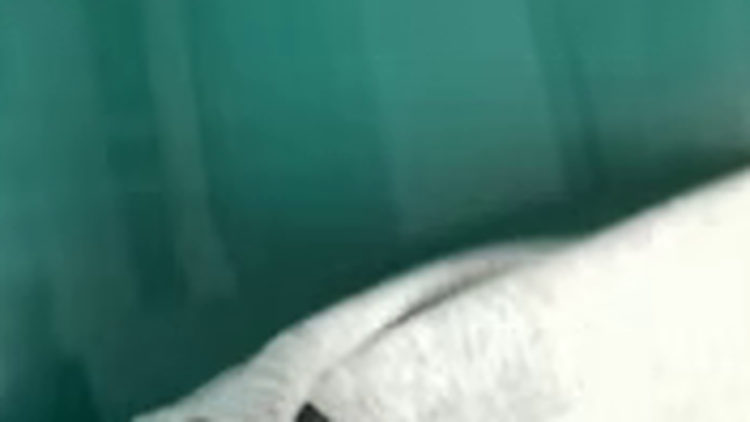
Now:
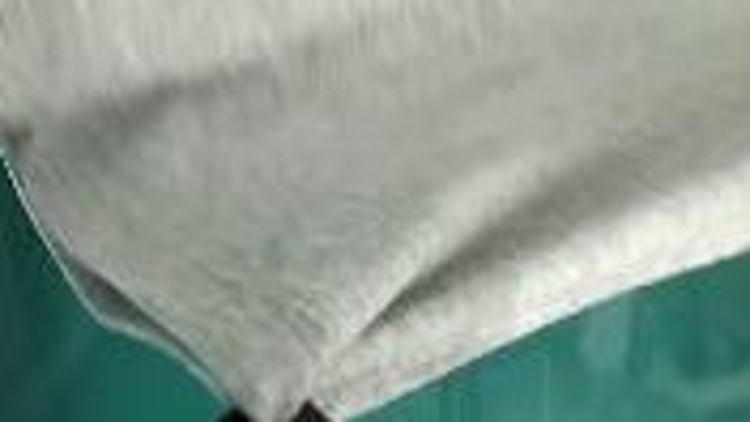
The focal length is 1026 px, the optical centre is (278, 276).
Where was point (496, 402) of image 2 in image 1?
out of view
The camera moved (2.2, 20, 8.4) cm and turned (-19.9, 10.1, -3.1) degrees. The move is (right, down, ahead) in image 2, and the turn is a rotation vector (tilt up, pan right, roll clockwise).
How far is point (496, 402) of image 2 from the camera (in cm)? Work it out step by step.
In image 1: out of view, so can't triangulate
Depth by eye ≈ 38.5 cm
